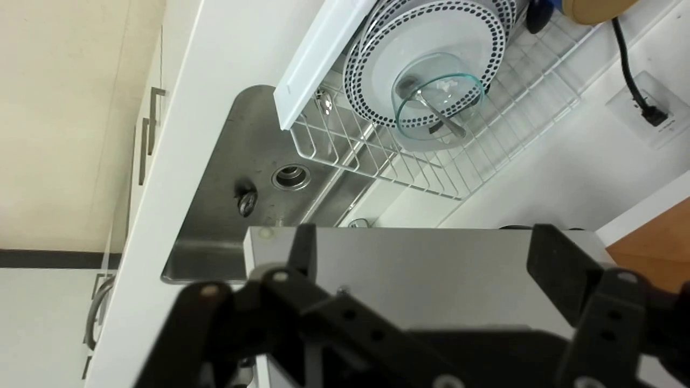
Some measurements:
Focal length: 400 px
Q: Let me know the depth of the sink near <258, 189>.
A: 116.8 centimetres
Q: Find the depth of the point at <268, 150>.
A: 107.0 centimetres
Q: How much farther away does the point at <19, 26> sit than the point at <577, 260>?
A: 123.0 centimetres
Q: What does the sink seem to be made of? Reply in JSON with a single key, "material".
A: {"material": "metal"}
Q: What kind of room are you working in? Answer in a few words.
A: A kitchen
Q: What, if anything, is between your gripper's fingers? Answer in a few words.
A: A flat, light gray panel
